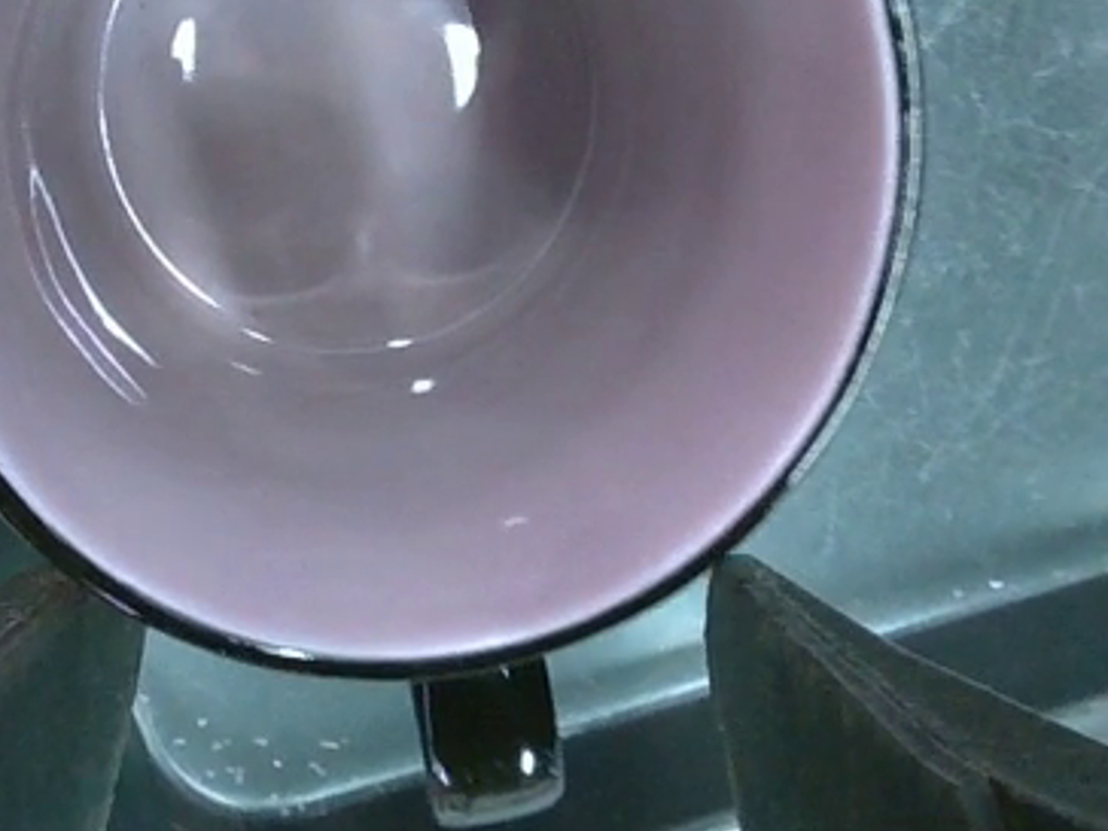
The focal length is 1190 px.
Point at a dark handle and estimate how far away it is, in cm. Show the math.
Location: (491, 756)
Opposite edges: (425, 757), (554, 734)
Size in pixels = √((554 - 425)² + (757 - 734)²) = 131 px
True size ≈ 1.4 cm
Depth = focal length × true size / size in pixels = 1190 × 1.4 / 131 = 12.7 cm
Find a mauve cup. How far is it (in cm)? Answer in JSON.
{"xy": [391, 147], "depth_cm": 17.1}
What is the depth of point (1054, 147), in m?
0.196
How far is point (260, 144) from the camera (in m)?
0.167
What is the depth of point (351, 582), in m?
0.119
